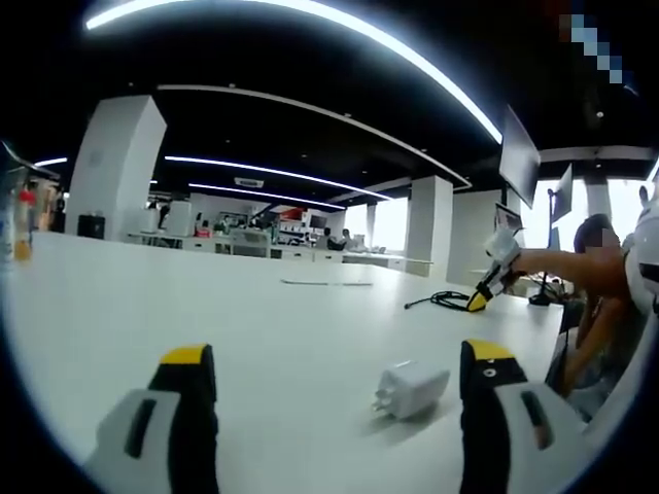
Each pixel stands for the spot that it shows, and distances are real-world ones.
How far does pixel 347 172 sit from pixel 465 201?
3.166 metres

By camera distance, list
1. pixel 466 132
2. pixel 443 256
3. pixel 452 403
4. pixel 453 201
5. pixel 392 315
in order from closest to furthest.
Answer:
pixel 452 403 < pixel 392 315 < pixel 466 132 < pixel 443 256 < pixel 453 201

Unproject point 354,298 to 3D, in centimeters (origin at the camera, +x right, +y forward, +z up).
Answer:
(4.8, 49.7, -12.4)

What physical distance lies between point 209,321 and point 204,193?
21.417 ft

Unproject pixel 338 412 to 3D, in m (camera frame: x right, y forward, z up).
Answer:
(0.003, 0.128, -0.125)

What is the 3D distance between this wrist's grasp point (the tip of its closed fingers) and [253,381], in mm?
98

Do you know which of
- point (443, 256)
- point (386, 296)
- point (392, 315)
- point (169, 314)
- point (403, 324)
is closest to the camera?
point (169, 314)

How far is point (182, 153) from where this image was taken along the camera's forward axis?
3.734m

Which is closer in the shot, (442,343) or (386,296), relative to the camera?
(442,343)

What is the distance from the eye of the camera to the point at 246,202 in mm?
5886

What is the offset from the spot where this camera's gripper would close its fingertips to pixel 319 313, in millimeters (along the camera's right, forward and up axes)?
(-23, 244, -68)

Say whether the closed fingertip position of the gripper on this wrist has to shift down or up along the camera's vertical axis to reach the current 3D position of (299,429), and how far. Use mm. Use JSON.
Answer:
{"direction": "down", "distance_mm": 72}

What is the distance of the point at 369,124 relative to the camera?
2947mm

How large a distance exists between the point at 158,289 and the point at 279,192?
5876 millimetres

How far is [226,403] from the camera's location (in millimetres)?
113

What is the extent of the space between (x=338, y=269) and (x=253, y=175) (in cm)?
515.0

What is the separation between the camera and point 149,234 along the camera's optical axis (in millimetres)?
1836

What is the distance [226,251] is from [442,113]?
11.039 feet

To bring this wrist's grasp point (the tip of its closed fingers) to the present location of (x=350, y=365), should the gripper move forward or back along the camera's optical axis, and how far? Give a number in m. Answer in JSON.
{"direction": "forward", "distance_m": 0.078}

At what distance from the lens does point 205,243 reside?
84.46 inches

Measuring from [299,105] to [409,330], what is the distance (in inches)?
115.25

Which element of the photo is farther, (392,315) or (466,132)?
(466,132)

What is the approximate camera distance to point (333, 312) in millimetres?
380

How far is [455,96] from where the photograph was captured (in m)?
1.628

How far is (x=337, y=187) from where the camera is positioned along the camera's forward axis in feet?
19.026

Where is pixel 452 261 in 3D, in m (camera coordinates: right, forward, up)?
(3.017, 4.948, -0.408)
